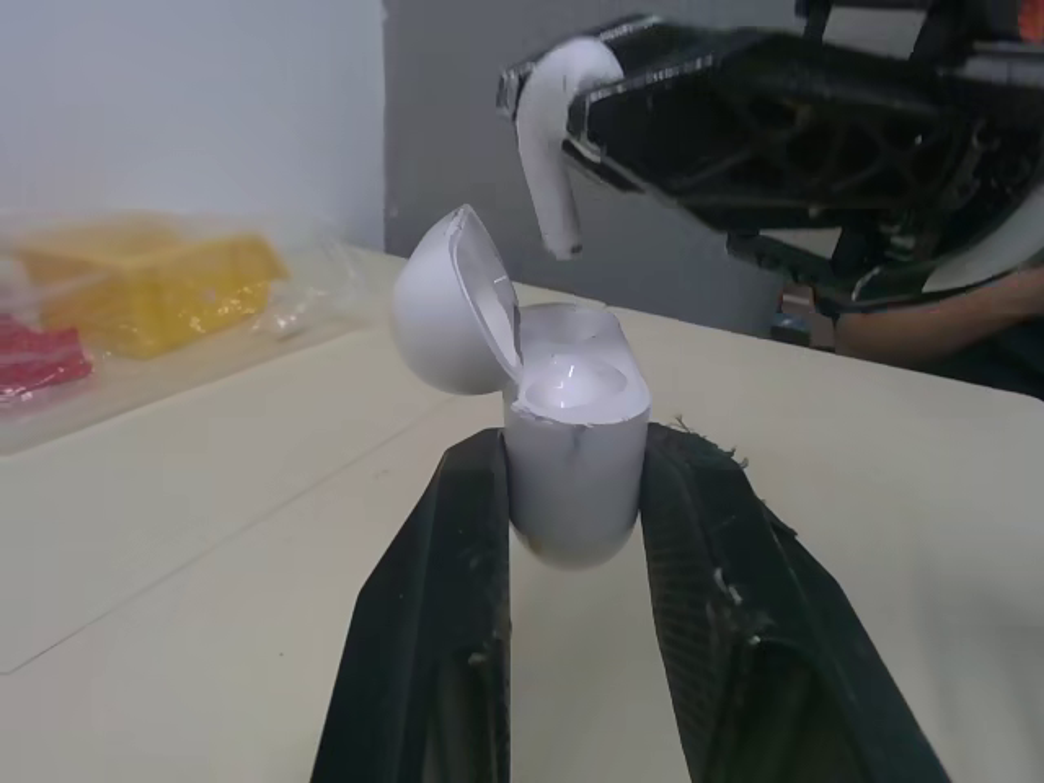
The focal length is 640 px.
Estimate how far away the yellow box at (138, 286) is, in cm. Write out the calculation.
Real span ≈ 17.5 cm
Endpoints: (41, 303), (280, 263)
Apparent span = √((280 − 41)² + (303 − 263)²) = 242 px
Distance from the camera = focal length × real span ÷ apparent span = 640 × 17.5 ÷ 242 = 46.3 cm
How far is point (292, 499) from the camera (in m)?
0.327
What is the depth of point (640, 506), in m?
0.090
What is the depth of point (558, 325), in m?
0.096
